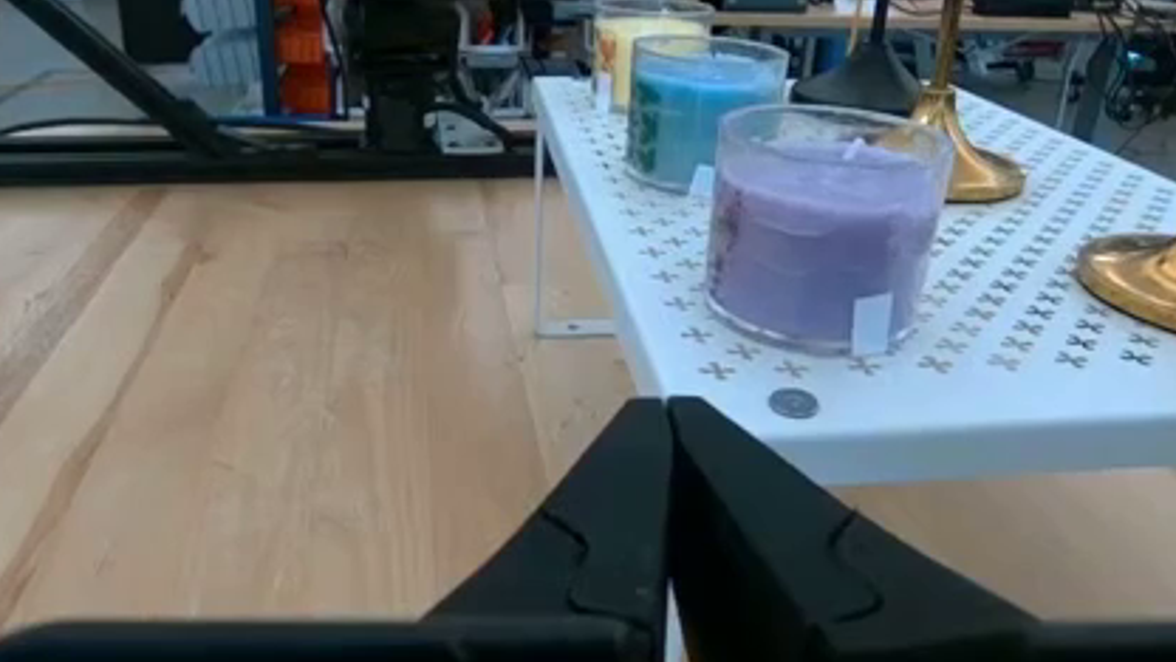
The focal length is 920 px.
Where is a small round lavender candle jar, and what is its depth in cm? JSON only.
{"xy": [829, 190], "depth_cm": 18.5}
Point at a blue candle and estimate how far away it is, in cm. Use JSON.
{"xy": [702, 77], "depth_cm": 28.5}
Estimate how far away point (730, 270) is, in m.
0.203
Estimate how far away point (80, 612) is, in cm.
30.4
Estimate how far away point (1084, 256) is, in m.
0.245
